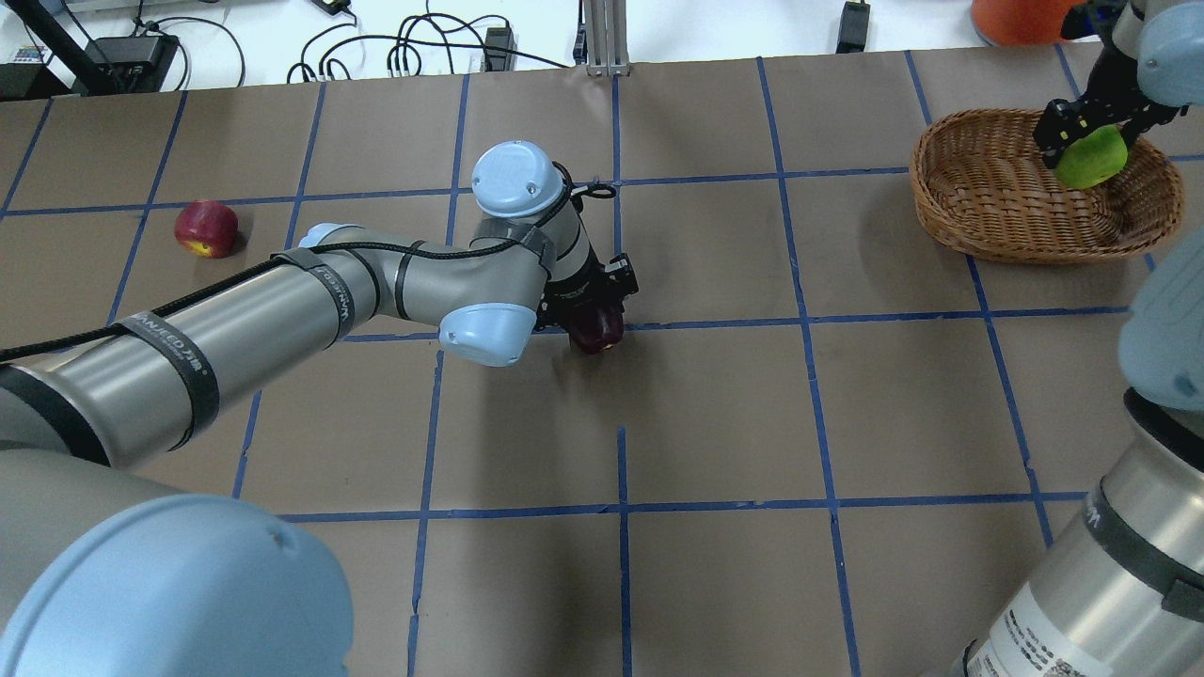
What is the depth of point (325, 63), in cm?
117.0
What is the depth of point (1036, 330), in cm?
84.7
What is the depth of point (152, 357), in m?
0.369
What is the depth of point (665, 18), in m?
1.228
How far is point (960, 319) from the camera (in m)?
0.864
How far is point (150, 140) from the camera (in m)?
1.079
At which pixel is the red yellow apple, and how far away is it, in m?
(206, 228), 0.910 m
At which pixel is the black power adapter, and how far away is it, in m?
(495, 60), 1.169 m
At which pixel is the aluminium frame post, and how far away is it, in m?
(606, 21), 0.972 m
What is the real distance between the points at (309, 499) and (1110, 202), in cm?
113.1
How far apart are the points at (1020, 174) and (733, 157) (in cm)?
40.2
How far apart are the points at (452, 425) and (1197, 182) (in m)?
1.079
